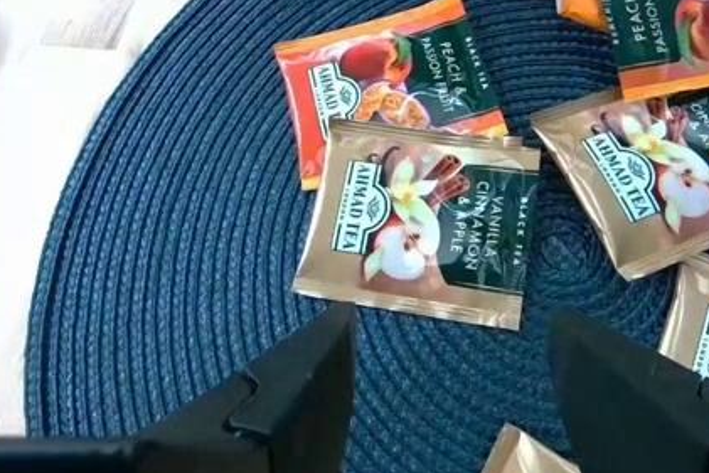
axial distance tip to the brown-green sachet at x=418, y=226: 80 mm
